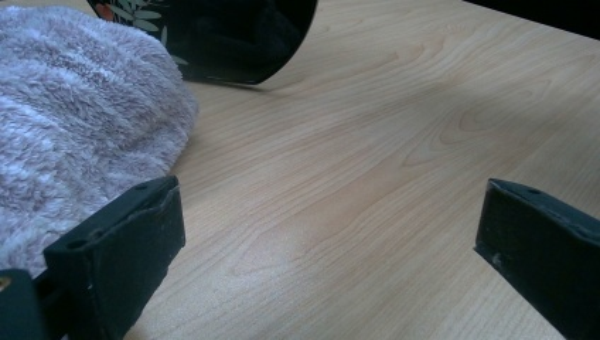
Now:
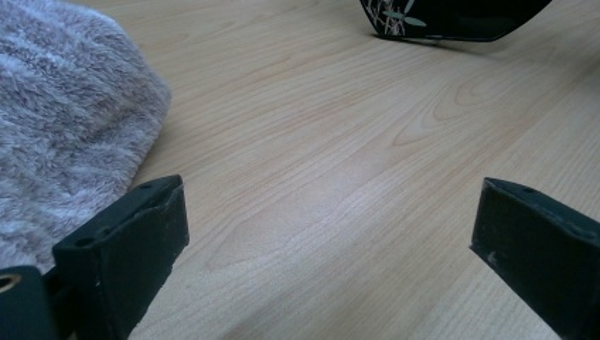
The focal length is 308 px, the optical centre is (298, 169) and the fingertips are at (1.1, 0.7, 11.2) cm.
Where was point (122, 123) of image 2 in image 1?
[155, 134]
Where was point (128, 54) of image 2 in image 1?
[169, 72]
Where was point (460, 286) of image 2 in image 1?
[469, 300]
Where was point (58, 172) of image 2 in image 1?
[99, 177]
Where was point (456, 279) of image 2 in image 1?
[465, 293]
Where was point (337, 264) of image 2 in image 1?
[355, 274]
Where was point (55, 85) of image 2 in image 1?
[105, 97]
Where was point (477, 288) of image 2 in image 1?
[485, 301]
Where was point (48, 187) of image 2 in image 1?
[90, 190]
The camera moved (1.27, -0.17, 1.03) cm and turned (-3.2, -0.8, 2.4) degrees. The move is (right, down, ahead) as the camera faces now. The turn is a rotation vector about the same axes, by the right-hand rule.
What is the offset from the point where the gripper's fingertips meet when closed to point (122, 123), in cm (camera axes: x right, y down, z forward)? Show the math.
Match in image 1: (155, 134)
Lens distortion: small
Corrected for the turn = (155, 134) rotated by (3.2, 0.8, -2.4) degrees = (157, 123)
Disparity in x = 157 - 122 = 35 px
Pixels from centre = 157 - 298 = -141 px
Depth = (focal length * move right - pixels from centre * move ahead) / disparity = (308 * 1.27 - (-141) * 1.03) / 35 = (391.16 - (-145.23)) / 35 = 536.39 / 35 = 15.3 cm
Right of the camera: about -8.9 cm
Down from the camera: about -2.3 cm
Offset = (right, down, depth) - fingertips = (-8.9, -2.3, 15.3) - (1.1, 0.7, 11.2) = (-10.0, -3.0, 4.1) cm
Is that point where the fingertips would close? no
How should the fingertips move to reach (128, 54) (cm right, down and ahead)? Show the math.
Match in image 1: (169, 72)
Lens distortion: small
Corrected for the turn = (169, 72) rotated by (3.2, 0.8, -2.4) degrees = (167, 59)
Disparity in x = 167 - 128 = 39 px
Pixels from centre = 167 - 298 = -131 px
Depth = (focal length * move right - pixels from centre * move ahead) / disparity = (308 * 1.27 - (-131) * 1.03) / 39 = (391.16 - (-134.93)) / 39 = 526.09 / 39 = 13.5 cm
Right of the camera: about -7.6 cm
Down from the camera: about -5.1 cm
Offset = (right, down, depth) - fingertips = (-7.6, -5.1, 13.5) - (1.1, 0.7, 11.2) = (-8.7, -5.8, 2.3) cm
Is that point where the fingertips would close? no
